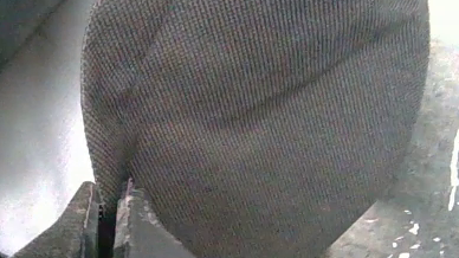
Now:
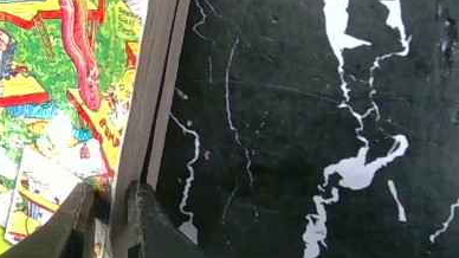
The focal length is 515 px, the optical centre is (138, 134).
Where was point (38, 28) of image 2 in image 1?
out of view
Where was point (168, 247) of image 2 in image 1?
on the gripper
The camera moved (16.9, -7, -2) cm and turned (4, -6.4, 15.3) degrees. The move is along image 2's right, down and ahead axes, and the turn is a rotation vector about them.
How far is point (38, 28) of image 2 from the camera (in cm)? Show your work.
In image 1: out of view, so can't triangulate
Depth ~ 14.7 cm
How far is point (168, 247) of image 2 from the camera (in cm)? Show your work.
In image 1: it moves with the camera, so can't triangulate
Depth ~ 9.2 cm
